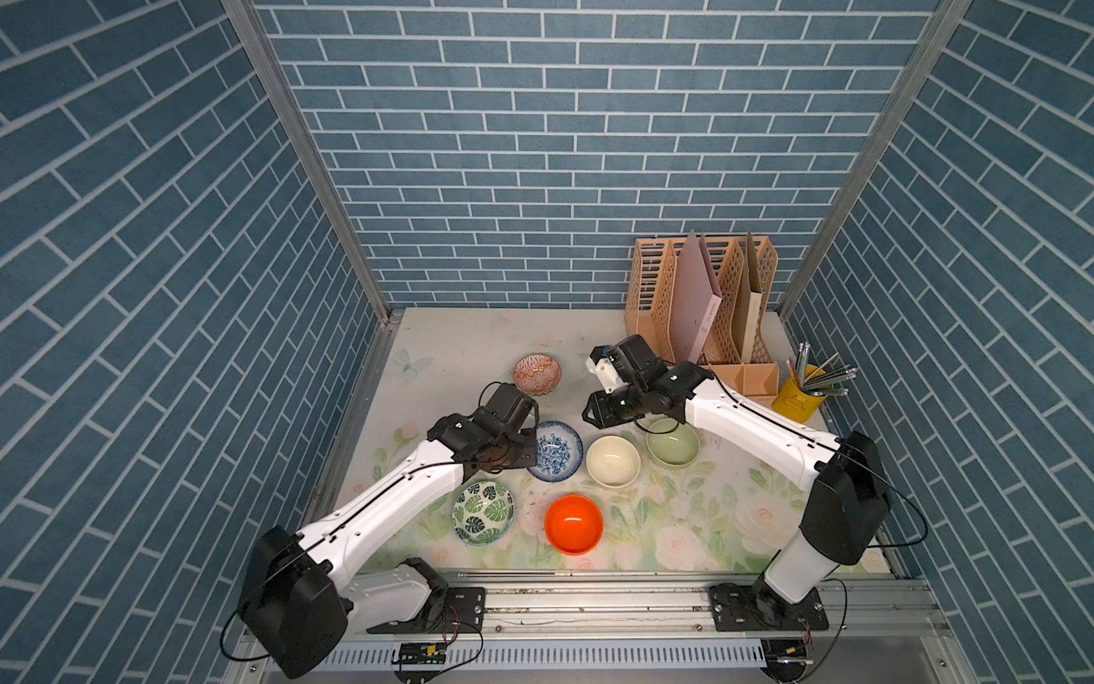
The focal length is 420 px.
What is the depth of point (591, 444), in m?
0.899
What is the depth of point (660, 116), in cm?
85.6
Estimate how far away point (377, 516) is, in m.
0.454
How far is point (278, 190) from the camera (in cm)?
82.0
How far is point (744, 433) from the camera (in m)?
0.526
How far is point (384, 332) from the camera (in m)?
1.240
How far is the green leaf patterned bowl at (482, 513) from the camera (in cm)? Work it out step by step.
Real size ≈ 12.7 cm
Edge pixels: (450, 513), (515, 513)
Size in pixels = 515 - 450 = 65 px
Distance from the camera = focal length × real size / size in pixels = 420 × 12.7 / 65 = 82.1 cm
